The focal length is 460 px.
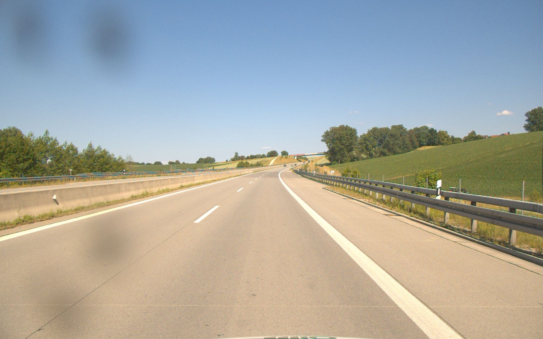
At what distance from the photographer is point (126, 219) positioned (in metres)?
13.7

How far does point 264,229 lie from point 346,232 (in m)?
2.06

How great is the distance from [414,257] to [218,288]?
3.86 metres

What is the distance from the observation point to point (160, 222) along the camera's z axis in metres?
12.9

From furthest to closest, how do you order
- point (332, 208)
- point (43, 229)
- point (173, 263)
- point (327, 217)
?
point (332, 208) > point (327, 217) > point (43, 229) > point (173, 263)

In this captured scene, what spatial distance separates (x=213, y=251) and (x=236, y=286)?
2.60 metres

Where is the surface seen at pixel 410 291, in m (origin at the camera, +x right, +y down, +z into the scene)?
(1.70, 1.51, 5.76)

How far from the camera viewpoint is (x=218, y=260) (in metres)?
7.57

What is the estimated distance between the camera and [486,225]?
1253 cm

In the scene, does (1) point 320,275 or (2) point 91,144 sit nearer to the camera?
(1) point 320,275

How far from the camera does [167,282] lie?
6.18 meters

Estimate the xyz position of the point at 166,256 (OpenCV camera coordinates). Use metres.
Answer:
(-1.91, 1.49, 7.94)

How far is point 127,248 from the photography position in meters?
8.76

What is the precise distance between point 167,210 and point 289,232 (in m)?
6.91

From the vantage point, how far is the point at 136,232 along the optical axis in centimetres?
1076

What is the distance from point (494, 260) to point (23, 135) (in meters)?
49.5

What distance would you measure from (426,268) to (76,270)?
5401mm

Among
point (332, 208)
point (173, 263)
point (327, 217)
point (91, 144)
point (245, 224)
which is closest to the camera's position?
point (173, 263)

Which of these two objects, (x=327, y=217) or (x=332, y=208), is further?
(x=332, y=208)

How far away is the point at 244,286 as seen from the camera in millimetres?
5914

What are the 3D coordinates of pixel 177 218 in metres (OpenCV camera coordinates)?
(-3.03, 1.52, 14.02)

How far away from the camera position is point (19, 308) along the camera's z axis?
4957 millimetres

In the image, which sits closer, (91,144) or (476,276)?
(476,276)
